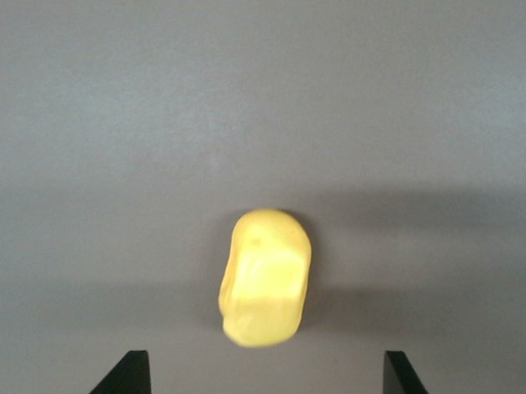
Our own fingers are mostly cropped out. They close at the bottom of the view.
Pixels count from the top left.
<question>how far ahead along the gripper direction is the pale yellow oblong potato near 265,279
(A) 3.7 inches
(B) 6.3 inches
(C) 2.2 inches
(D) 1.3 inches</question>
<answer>A</answer>
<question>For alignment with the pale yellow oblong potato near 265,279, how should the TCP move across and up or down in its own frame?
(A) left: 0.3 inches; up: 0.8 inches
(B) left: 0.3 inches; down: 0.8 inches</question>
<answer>A</answer>
